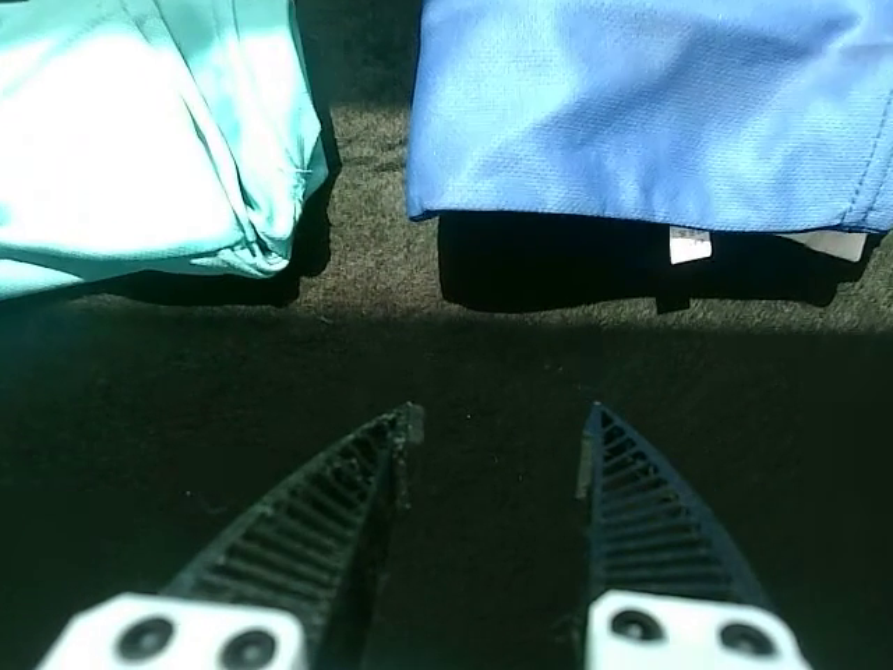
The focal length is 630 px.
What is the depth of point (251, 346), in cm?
24.3
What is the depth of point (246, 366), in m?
0.243
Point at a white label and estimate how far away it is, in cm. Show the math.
Pixel: (687, 246)
Endpoints: (669, 245), (712, 245)
Size in pixels = 712 - 669 = 43 px
Physical size ≈ 1.5 cm
Depth = focal length × physical size / size in pixels = 630 × 1.5 / 43 = 22.0 cm
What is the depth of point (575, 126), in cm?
18.9
